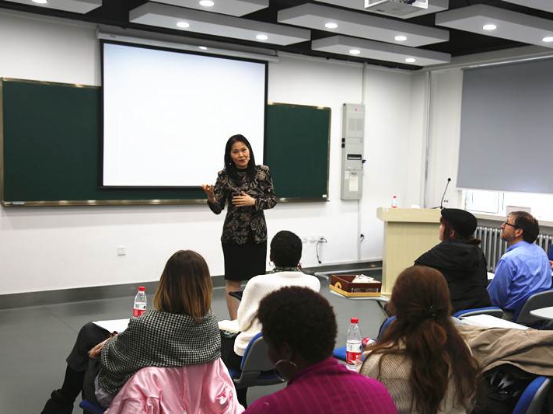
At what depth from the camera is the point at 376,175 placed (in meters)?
8.39

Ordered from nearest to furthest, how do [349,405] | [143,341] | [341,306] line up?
[349,405], [143,341], [341,306]

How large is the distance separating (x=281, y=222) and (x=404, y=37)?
111 inches

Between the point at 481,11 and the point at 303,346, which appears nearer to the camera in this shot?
the point at 303,346

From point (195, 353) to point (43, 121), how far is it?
169 inches

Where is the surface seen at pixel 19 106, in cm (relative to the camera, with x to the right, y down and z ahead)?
(-259, -102, 567)

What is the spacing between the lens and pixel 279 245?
324cm

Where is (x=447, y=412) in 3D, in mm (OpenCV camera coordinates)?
(602, 723, 1947)

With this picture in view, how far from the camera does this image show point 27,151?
18.8 feet

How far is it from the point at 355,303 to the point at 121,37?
13.0 feet

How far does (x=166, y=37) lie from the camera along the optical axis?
6471 mm

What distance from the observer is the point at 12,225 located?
5.78 meters

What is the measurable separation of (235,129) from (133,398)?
5.05 metres

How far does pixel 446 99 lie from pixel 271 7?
126 inches

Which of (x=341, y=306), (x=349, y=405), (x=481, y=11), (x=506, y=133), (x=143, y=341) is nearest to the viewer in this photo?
(x=349, y=405)

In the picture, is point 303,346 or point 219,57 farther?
point 219,57

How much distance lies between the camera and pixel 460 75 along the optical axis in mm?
8038

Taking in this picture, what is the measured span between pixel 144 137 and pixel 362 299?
372 centimetres

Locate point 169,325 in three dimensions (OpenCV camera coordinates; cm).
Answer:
(-44, 48, 227)

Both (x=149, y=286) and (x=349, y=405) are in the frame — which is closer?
(x=349, y=405)

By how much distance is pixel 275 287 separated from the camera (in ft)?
9.97

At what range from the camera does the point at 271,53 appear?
23.8ft

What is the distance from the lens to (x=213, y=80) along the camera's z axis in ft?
22.3
